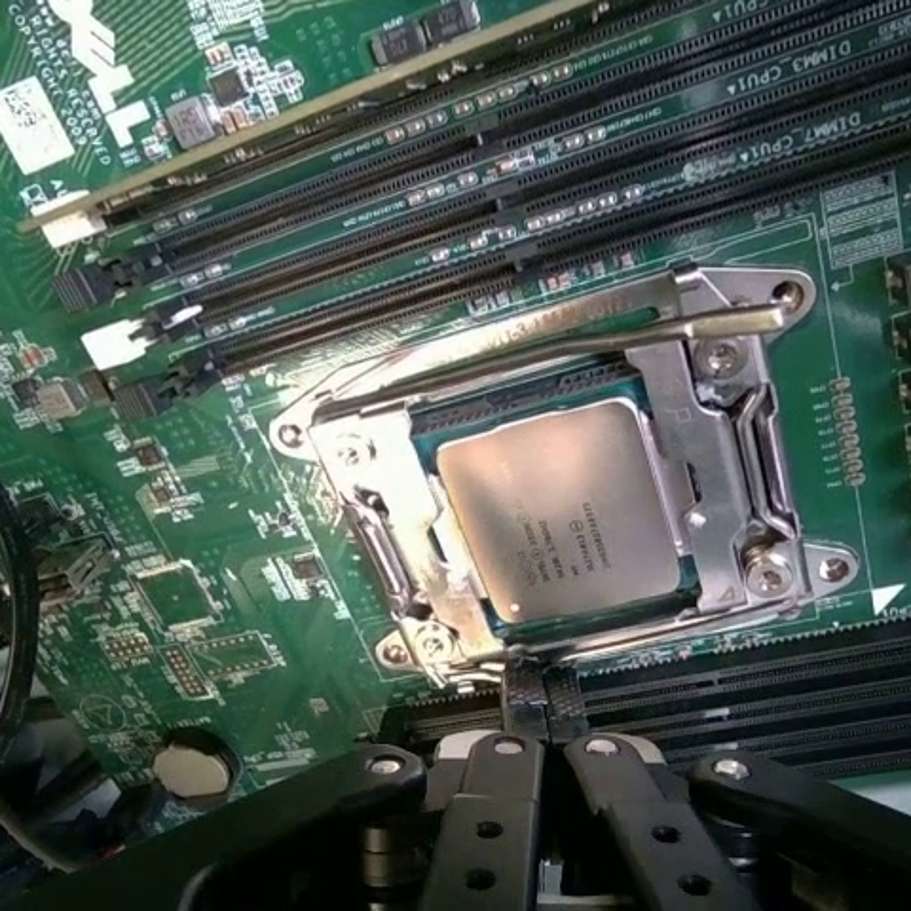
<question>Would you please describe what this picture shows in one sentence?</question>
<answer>A square processor is held in a metal socket frame on a green computer circuit board, with long dark slots on either side of it.</answer>
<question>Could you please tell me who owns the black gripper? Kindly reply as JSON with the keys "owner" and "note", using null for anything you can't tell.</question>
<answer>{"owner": null, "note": "The photo can't show who owns the gripper."}</answer>
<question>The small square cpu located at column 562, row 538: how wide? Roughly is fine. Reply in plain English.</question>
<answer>I'd estimate 4 centimeters.</answer>
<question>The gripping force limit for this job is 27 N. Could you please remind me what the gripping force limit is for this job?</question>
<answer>The gripping force limit is 27 N.</answer>
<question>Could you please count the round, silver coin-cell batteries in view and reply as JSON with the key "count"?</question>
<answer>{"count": 1}</answer>
